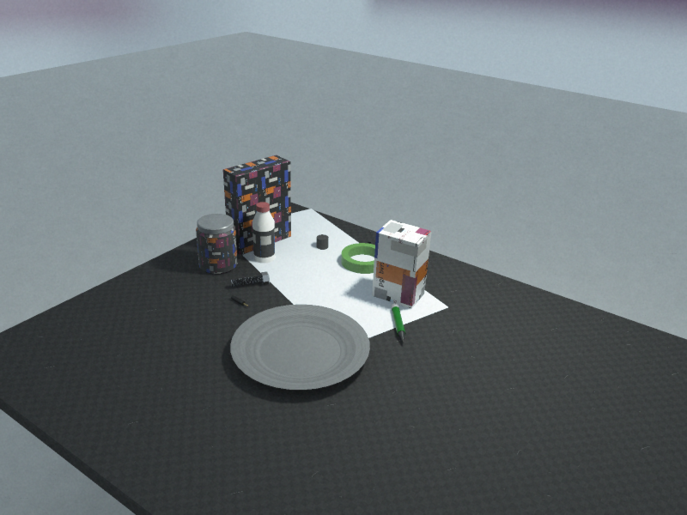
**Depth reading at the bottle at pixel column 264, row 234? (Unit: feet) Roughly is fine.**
5 feet.

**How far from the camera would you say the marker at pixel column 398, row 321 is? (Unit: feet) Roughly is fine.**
4 feet.

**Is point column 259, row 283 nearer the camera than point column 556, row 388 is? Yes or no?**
No.

